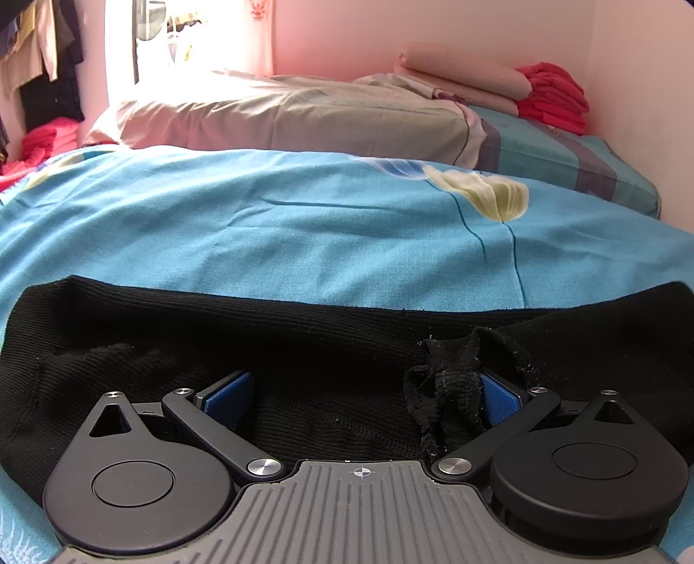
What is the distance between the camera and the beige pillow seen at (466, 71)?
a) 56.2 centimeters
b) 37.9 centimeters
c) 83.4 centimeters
c)

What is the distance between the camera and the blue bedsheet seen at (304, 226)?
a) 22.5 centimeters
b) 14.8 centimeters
a)

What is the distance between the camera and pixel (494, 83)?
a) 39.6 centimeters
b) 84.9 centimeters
b)

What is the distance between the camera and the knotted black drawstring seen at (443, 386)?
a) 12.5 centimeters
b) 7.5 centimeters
a)

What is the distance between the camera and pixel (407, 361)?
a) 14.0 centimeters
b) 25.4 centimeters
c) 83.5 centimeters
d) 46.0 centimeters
a)

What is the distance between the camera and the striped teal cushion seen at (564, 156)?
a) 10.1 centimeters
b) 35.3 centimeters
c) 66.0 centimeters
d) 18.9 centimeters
c)

